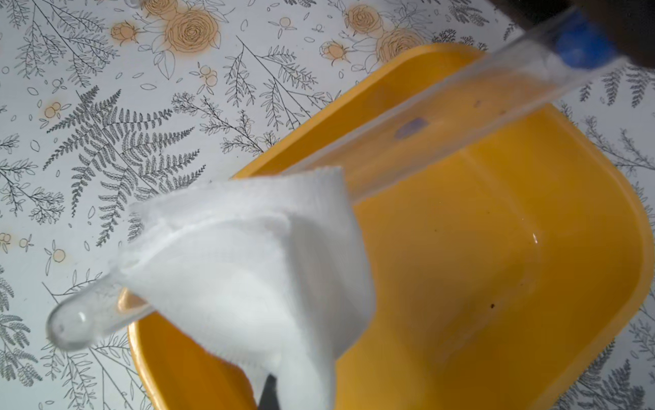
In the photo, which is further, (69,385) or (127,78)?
(127,78)

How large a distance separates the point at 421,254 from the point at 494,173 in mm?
75

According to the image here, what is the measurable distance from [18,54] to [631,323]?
479 millimetres

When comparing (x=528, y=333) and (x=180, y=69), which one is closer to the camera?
(x=528, y=333)

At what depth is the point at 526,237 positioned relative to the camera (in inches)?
9.82

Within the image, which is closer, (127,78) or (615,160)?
(127,78)

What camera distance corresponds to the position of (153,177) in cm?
23.3

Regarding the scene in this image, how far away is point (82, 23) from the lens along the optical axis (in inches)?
10.19

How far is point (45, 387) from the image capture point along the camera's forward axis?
0.194 meters

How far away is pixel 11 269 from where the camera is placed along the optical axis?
207 mm

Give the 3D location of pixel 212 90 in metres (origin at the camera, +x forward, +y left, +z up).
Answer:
(0.256, 0.090, 0.083)

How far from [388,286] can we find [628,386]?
0.500ft

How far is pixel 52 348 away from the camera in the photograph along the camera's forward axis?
19.9cm

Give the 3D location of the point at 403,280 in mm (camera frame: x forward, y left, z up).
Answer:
(233, -48, -46)

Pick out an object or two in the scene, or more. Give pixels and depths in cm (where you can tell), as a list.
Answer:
- white folded cloth [257, 258]
- tray [532, 310]: 22.2 cm

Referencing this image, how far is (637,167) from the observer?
0.275 meters

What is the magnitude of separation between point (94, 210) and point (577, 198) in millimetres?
306

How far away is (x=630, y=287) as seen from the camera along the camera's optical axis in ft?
0.600
